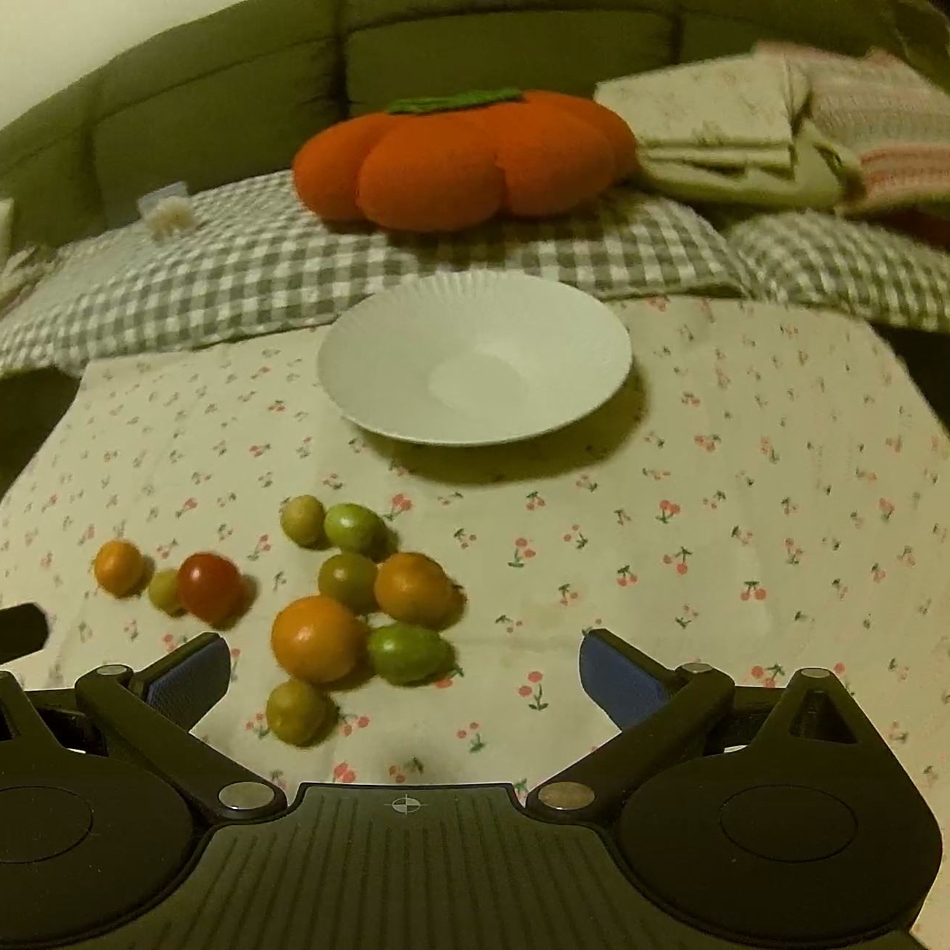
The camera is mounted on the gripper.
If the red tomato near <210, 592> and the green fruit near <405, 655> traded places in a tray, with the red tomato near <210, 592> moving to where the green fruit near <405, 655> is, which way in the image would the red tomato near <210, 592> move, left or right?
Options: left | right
right
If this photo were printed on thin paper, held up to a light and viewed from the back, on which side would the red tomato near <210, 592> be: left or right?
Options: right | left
right
